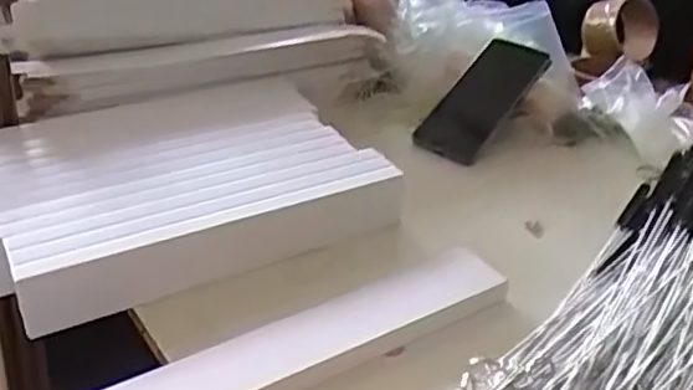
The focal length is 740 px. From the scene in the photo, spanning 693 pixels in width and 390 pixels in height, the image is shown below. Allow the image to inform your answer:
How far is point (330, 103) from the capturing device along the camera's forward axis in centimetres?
82.6

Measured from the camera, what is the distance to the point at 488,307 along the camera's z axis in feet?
1.786

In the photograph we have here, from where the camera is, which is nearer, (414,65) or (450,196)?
(450,196)

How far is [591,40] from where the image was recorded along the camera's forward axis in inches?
33.02

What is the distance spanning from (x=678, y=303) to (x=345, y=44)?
0.457 metres

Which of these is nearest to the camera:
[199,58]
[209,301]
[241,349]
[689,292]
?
[689,292]

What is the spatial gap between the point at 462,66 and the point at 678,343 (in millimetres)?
436

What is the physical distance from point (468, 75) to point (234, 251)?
13.73 inches

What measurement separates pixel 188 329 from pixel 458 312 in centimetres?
21.2

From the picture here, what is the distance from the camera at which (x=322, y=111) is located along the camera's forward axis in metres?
0.826

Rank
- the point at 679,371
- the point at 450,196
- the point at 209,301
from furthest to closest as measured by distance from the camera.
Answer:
the point at 450,196 → the point at 209,301 → the point at 679,371

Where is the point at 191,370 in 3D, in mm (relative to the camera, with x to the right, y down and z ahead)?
(-97, 111, 467)

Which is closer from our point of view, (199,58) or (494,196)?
(494,196)

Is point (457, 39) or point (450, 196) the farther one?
point (457, 39)

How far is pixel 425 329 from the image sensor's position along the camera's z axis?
518 millimetres

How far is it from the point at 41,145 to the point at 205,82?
0.171m

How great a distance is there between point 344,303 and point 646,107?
37.4 cm

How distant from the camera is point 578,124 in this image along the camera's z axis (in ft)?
2.466

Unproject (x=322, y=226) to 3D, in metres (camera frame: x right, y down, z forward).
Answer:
(-0.019, 0.025, 0.588)

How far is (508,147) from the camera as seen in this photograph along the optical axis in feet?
2.372

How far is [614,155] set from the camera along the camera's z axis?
726 millimetres

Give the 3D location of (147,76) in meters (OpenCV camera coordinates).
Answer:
(-0.196, -0.117, 0.727)

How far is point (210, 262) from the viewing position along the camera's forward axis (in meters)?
0.553
